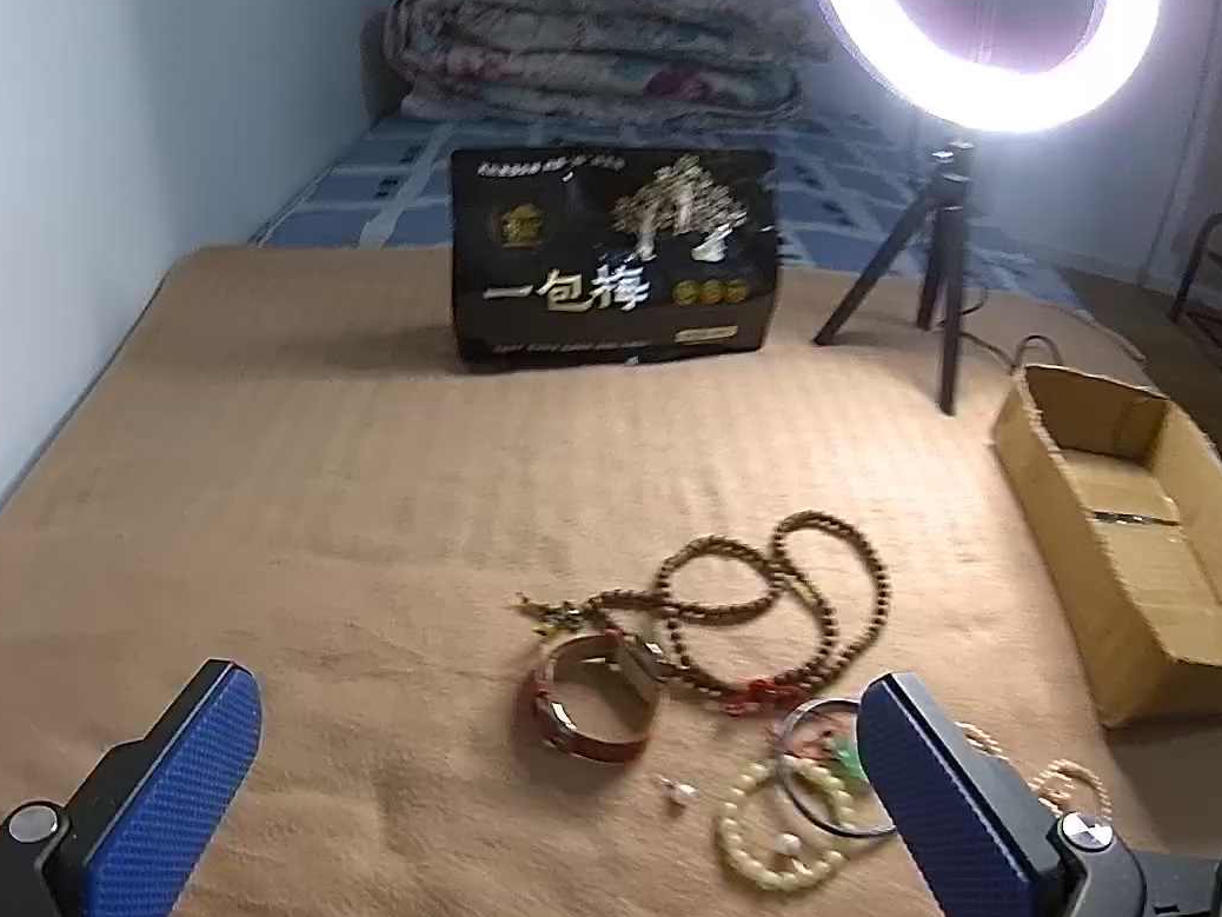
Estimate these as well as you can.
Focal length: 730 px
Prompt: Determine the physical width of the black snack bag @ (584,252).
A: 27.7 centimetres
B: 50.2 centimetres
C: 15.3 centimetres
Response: C

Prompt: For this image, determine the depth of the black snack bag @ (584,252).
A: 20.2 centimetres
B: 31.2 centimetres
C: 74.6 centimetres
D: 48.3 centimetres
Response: D

